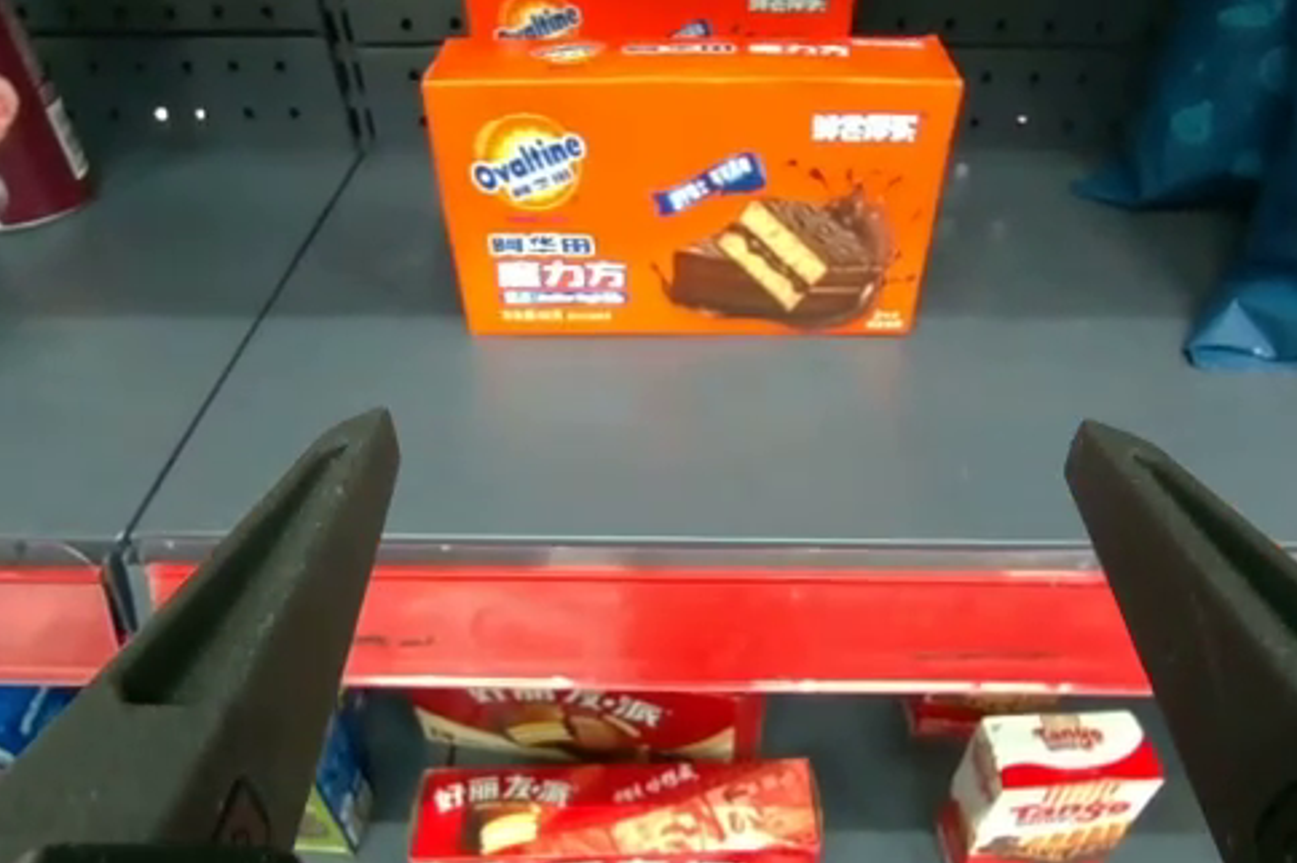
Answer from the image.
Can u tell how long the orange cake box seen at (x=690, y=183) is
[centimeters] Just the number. 18.1
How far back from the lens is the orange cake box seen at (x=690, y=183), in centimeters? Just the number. 31.7
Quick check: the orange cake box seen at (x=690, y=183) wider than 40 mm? Yes
